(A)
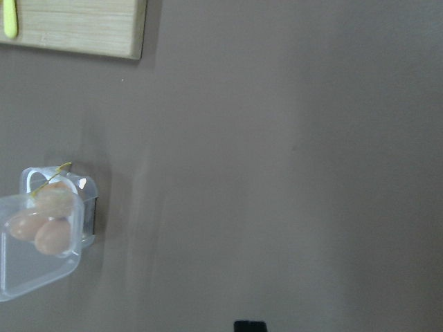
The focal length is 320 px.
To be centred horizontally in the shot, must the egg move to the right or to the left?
right
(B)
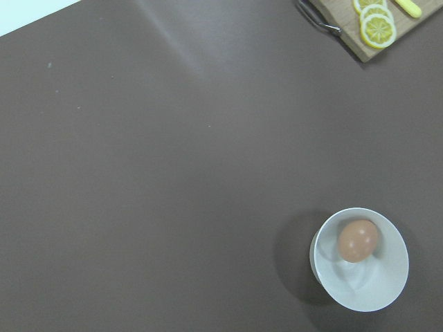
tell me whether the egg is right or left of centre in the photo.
right
